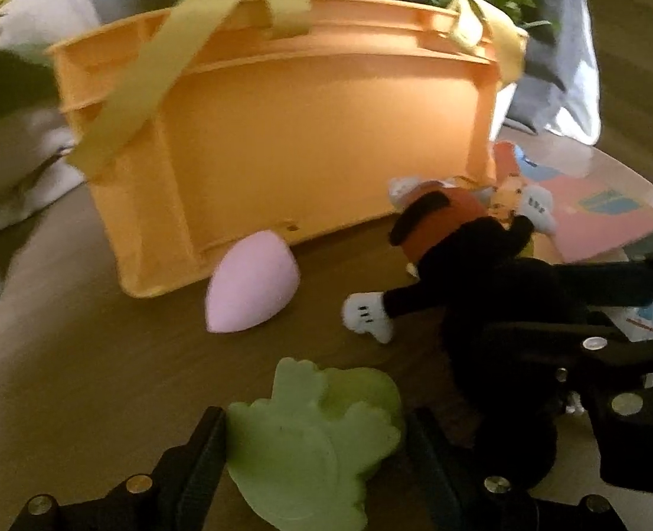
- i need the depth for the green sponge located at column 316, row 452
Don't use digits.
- nine centimetres
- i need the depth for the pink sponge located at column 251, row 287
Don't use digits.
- fifteen centimetres
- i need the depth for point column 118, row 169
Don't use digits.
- fourteen centimetres
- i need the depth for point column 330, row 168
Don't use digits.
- twenty centimetres
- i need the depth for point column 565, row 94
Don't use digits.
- forty-two centimetres
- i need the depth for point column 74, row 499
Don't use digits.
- ten centimetres
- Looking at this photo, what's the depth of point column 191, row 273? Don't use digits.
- eighteen centimetres
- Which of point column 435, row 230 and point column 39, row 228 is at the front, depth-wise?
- point column 435, row 230
